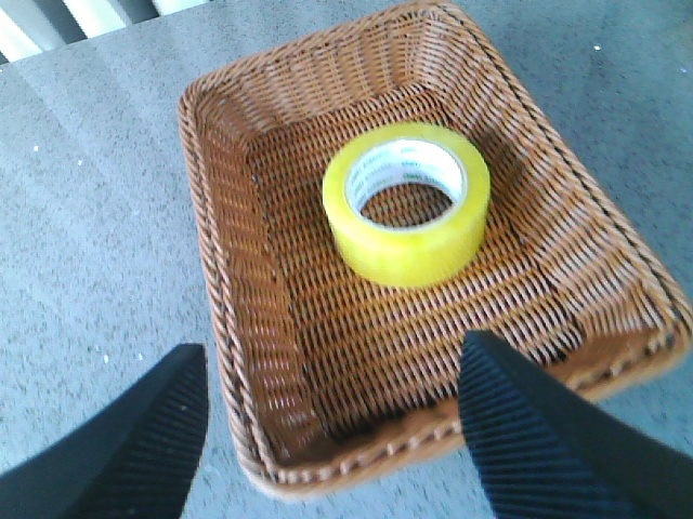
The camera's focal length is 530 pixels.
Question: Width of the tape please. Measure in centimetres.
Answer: 10 cm wide.

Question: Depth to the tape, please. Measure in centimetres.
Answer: About 38 cm.

